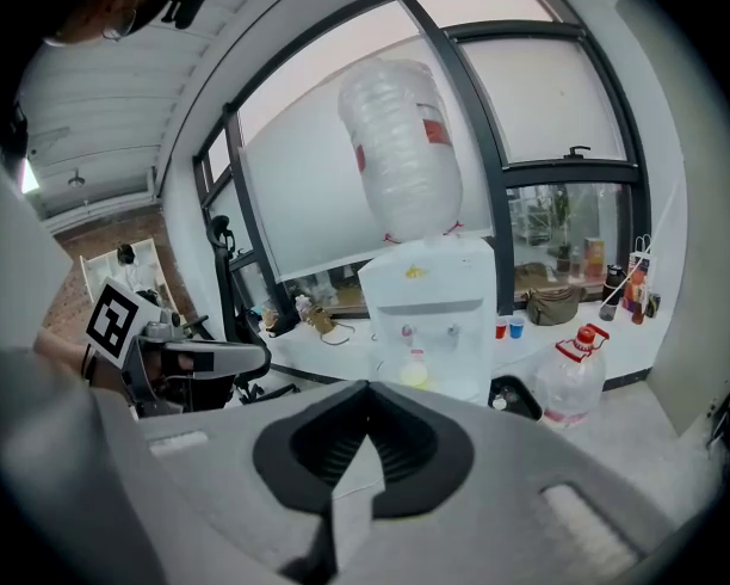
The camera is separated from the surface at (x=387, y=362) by 20.1 inches.
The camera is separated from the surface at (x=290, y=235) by 51.6 inches.
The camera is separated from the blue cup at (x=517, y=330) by 24.7 inches.
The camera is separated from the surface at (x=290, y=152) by 40.7 inches.
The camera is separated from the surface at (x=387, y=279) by 16.1 inches.
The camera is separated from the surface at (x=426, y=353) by 18.9 inches.
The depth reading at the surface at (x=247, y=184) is 50.6 inches.
